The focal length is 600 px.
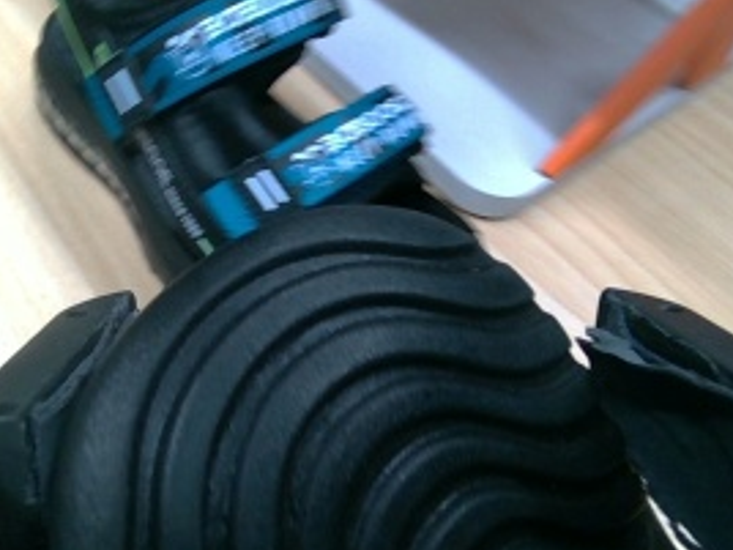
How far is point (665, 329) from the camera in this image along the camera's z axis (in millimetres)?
85

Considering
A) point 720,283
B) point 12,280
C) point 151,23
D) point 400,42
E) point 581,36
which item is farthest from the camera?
point 581,36

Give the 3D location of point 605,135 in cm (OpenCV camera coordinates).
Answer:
(9.4, -5.5, 24.5)

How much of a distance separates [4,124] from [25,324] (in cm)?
9.1

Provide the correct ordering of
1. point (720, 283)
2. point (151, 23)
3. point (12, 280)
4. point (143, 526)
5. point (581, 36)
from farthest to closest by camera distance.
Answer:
point (581, 36), point (720, 283), point (12, 280), point (151, 23), point (143, 526)

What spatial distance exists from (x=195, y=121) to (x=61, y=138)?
0.312 ft

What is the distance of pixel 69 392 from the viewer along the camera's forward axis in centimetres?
6.8

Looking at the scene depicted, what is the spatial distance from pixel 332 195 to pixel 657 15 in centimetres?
26.8

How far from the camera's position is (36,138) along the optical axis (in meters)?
0.22

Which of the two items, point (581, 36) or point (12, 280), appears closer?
point (12, 280)

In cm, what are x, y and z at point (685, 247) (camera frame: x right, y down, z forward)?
(13.0, -1.1, 25.5)

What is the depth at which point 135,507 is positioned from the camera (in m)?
0.06

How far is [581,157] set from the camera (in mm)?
246

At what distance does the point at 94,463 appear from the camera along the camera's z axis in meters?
0.06

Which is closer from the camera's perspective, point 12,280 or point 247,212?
point 247,212

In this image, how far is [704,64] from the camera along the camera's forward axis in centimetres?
27.7

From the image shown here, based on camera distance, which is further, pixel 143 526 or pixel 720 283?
pixel 720 283

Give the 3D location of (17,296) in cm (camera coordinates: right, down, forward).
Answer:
(-11.4, 0.7, 18.4)

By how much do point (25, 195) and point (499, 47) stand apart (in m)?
0.22

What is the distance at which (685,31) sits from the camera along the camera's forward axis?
8.49 inches

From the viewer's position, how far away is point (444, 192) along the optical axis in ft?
0.79

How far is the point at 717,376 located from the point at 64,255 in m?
0.19

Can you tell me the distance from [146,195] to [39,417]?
0.13 meters
